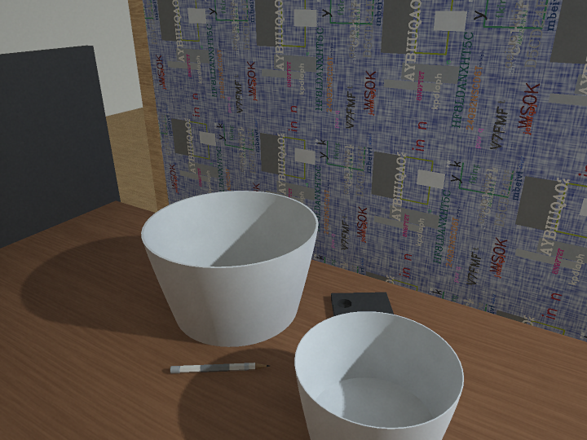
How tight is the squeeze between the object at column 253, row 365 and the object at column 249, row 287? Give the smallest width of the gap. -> 36 mm
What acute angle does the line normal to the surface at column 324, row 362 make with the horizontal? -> 9 deg
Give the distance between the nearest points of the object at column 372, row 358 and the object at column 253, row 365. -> 73 mm
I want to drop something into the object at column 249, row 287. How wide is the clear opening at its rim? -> 225 mm
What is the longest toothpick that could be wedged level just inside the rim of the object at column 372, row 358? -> 156 mm
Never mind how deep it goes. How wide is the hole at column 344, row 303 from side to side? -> 21 mm
